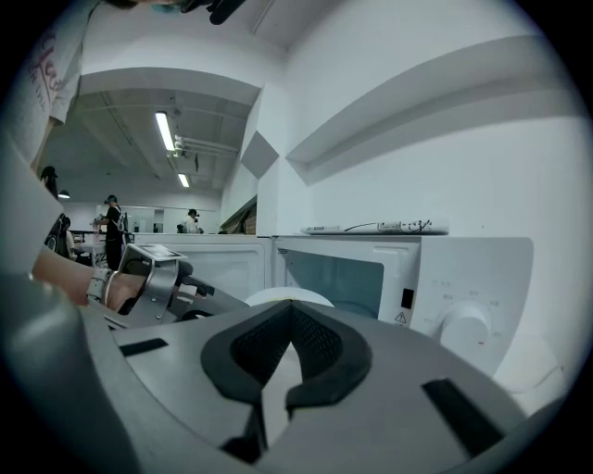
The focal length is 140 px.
Is the spot at (410, 201) nearer the camera than the spot at (185, 299), or is it the reverse?
Answer:
the spot at (185, 299)
Which of the two, the spot at (225, 264) or the spot at (262, 175), is further from the camera?
Answer:
the spot at (262, 175)
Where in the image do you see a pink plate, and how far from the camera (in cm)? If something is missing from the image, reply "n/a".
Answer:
n/a
Where in the image do you see a plate, and how far from the camera (in cm)? If something is missing from the image, reply "n/a".
Answer:
(278, 295), 25.8 centimetres
